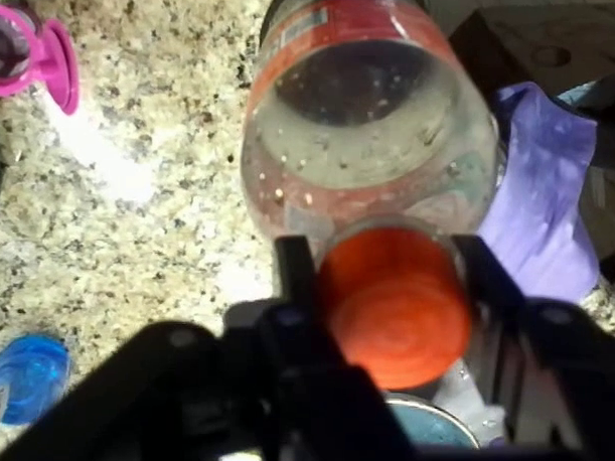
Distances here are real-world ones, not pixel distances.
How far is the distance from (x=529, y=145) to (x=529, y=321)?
16.80 inches

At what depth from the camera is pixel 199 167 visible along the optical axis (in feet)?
1.63

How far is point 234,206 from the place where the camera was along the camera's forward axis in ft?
1.69

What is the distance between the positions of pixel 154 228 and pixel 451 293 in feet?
1.30

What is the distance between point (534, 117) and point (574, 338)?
0.45 m

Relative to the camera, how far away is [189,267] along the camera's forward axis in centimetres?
53.7

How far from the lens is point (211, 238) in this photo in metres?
0.53

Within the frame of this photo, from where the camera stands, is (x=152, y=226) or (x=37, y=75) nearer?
(x=37, y=75)

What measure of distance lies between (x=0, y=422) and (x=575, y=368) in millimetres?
464

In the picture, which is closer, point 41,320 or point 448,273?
point 448,273

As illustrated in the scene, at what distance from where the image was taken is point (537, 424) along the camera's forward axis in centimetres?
12.0

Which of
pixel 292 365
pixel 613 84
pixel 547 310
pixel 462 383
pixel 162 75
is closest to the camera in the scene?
pixel 292 365

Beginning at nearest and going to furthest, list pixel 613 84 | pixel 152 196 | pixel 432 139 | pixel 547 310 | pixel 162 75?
1. pixel 547 310
2. pixel 432 139
3. pixel 162 75
4. pixel 152 196
5. pixel 613 84

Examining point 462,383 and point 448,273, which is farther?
point 462,383

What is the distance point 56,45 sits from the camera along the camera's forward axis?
0.37m

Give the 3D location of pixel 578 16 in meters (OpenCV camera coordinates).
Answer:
(0.444, -0.354, 1.251)

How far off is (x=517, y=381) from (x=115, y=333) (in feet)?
1.54

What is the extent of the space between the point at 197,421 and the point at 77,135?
397mm

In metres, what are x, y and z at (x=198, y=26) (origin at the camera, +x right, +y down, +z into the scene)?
(-0.067, -0.125, 0.448)

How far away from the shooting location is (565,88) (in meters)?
1.05

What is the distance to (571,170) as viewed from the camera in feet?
1.82

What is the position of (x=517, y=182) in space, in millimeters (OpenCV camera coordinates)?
(144, -33, 522)

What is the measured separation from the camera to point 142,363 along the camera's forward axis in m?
0.11
